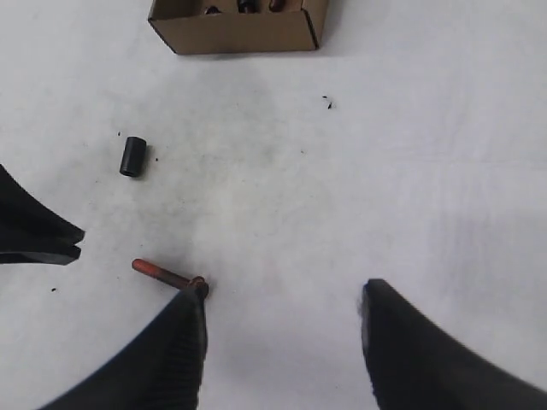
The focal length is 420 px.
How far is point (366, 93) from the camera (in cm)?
35.3
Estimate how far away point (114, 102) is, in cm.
43.3
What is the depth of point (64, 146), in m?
0.43
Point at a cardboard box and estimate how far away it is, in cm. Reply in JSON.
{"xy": [192, 32], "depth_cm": 39.2}
